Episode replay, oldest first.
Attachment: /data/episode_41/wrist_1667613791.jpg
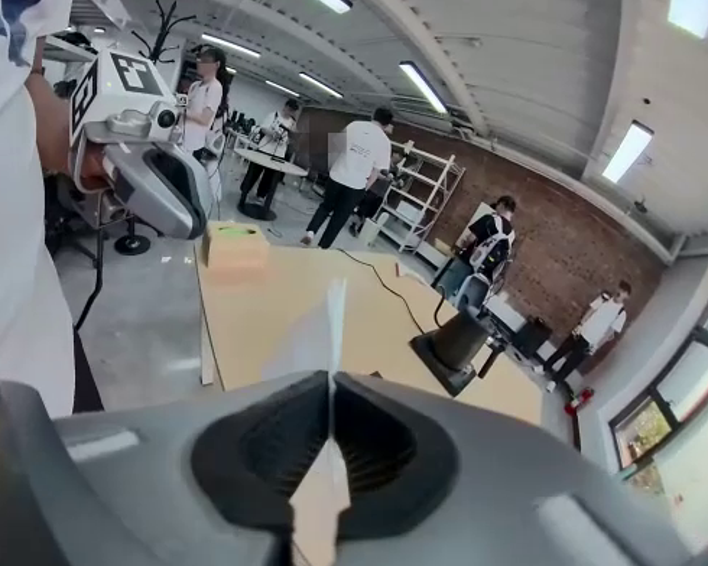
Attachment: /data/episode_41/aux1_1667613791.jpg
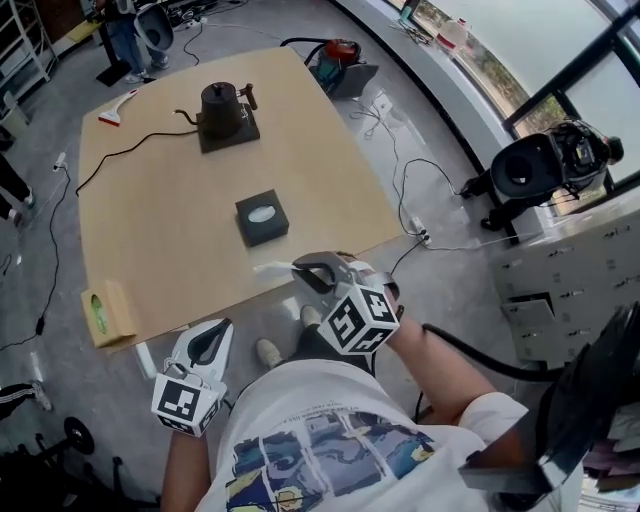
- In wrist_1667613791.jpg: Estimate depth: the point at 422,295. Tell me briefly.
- 956 millimeters or so.
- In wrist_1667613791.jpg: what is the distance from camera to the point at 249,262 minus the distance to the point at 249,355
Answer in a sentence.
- The point at 249,262 is 185 millimeters farther back.
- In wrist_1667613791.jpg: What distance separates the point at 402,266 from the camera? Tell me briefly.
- Depth: 1120 millimeters.
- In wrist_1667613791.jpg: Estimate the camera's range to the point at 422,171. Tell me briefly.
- About 4050 millimeters from the camera.
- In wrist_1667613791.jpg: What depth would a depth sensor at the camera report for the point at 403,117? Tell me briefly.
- Around 4102 millimeters.
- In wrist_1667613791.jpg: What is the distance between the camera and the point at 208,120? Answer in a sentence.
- Its depth is about 1089 millimeters.
